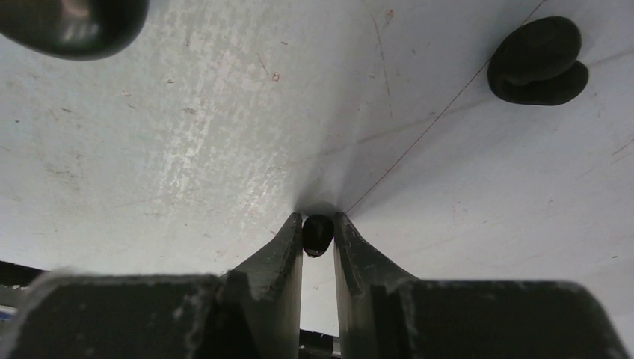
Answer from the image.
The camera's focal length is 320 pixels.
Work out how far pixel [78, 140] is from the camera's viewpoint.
12.0 cm
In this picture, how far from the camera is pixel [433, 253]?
17.1 cm
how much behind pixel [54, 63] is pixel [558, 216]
4.7 cm
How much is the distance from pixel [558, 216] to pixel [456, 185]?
5.5 cm
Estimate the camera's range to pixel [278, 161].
12.5 cm
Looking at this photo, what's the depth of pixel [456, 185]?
13.2 cm
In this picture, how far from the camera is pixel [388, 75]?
9.8 cm
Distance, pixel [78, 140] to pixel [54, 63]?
3.2 cm
